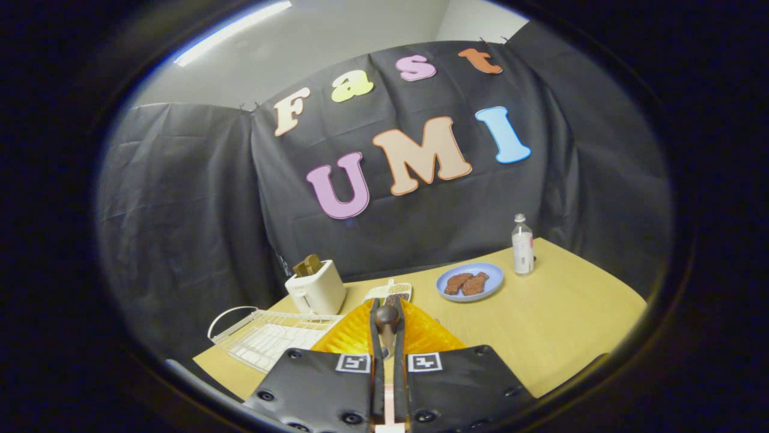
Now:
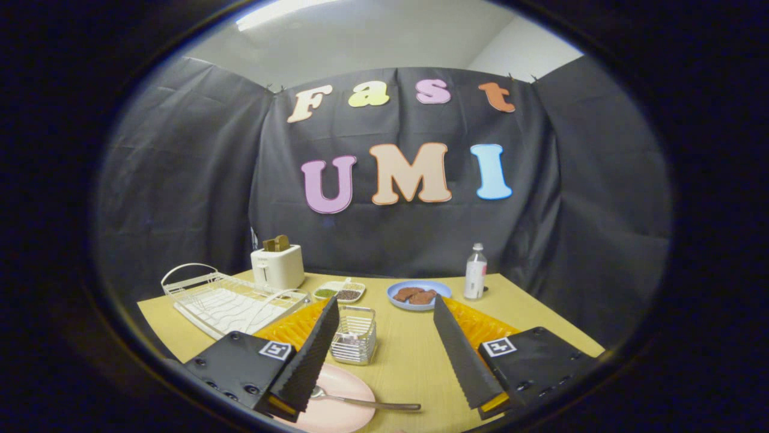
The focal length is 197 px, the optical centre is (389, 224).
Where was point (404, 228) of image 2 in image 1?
[434, 212]
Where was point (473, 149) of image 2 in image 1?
[478, 115]
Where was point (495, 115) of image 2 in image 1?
[486, 78]
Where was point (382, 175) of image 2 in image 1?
[394, 164]
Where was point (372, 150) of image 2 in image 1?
[376, 140]
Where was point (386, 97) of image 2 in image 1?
[369, 84]
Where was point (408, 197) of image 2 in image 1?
[428, 179]
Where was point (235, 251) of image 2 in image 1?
[268, 279]
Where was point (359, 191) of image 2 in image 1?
[375, 186]
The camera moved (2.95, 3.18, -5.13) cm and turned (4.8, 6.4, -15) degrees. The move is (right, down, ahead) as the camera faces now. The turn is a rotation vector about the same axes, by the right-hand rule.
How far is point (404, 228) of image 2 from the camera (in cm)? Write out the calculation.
Match in image 1: (434, 212)
Lens distortion: small
Without the rotation = (434, 212) rotated by (-4.8, -6.4, 15) degrees = (411, 237)
Shift in y = 237 - 228 = 9 px, too small to triangulate
Depth ≈ 89.5 cm
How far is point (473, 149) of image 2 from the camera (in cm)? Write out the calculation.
Match in image 1: (478, 115)
Lens distortion: too large to triangulate
Depth ≈ 82.5 cm
